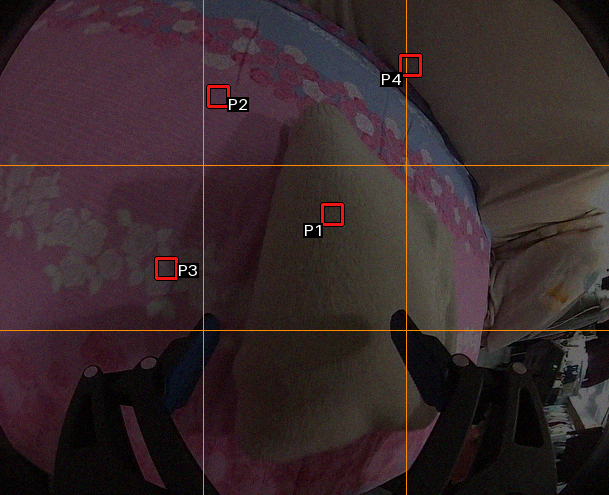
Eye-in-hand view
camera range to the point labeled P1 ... 5 inches
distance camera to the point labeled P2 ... 7 inches
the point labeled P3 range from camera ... 6 inches
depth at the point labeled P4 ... 13 inches
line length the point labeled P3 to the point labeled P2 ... 6 inches
